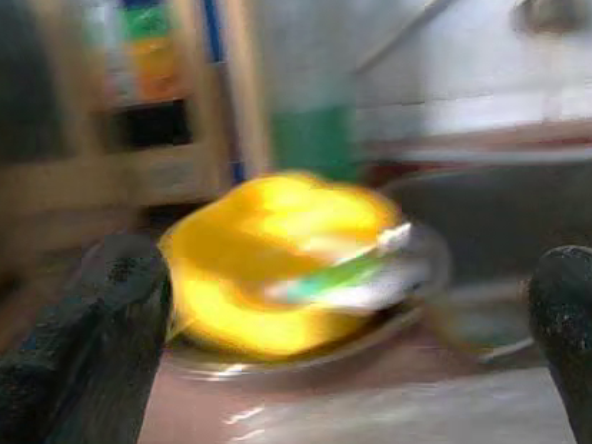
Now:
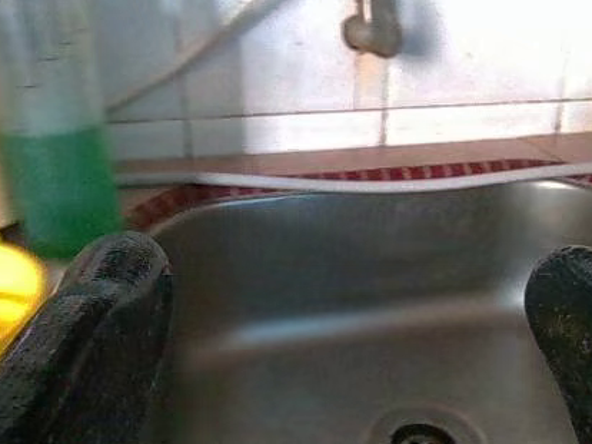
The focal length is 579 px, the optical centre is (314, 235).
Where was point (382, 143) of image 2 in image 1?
[556, 116]
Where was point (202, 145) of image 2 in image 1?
[388, 128]
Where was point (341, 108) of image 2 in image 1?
[515, 85]
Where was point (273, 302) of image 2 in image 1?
[463, 267]
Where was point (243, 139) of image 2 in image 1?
[425, 121]
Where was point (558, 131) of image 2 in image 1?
out of view
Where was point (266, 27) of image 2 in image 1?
[445, 19]
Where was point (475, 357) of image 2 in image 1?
out of view
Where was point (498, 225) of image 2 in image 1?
out of view
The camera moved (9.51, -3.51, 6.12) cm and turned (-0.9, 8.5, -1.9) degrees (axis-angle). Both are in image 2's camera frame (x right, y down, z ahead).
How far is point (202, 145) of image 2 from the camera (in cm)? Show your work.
In image 1: (388, 128)
Lens distortion: small
Corrected for the turn = (388, 128) rotated by (0.9, -8.5, 1.9) degrees = (305, 121)
Shift in x = 305 - 202 = 103 px
Pixels from centre = 305 - 314 = -9 px
Depth = (focal length * move right - pixels from centre * move ahead) / shift = (579 * 9.51 - (-9) * 6.12) / 103 = (5506.29 - (-55.08)) / 103 = 5561.37 / 103 = 54.0 cm
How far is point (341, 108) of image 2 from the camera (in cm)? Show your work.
In image 1: (515, 85)
Lens distortion: small
Corrected for the turn = (515, 85) rotated by (0.9, -8.5, 1.9) degrees = (428, 87)
Shift in x = 428 - 341 = 87 px
Pixels from centre = 428 - 314 = 114 px
Depth = (focal length * move right - pixels from centre * move ahead) / shift = (579 * 9.51 - 114 * 6.12) / 87 = (5506.29 - 697.68) / 87 = 4808.61 / 87 = 55.3 cm
